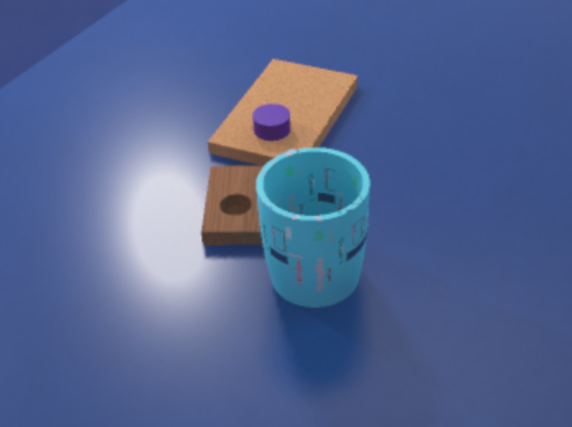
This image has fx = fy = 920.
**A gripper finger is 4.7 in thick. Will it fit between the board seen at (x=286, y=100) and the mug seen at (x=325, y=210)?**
No.

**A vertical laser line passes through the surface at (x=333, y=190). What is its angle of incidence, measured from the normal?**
About 88 degrees.

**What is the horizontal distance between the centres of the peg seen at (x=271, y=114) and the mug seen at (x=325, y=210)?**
About 6.8 in.

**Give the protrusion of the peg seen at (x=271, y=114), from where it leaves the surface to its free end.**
About 0.7 in.

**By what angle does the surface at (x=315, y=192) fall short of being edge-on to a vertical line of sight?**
About 2 degrees.

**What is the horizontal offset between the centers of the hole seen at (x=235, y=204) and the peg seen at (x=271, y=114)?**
About 4.2 in.

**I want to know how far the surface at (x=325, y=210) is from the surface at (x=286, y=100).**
About 7.3 in.

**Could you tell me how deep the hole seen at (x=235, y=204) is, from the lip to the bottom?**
About 0.5 in.

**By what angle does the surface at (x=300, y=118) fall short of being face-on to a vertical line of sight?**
About 0 degrees.

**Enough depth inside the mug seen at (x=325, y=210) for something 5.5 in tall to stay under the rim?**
No.

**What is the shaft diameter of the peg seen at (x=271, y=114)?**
About 1.3 in.

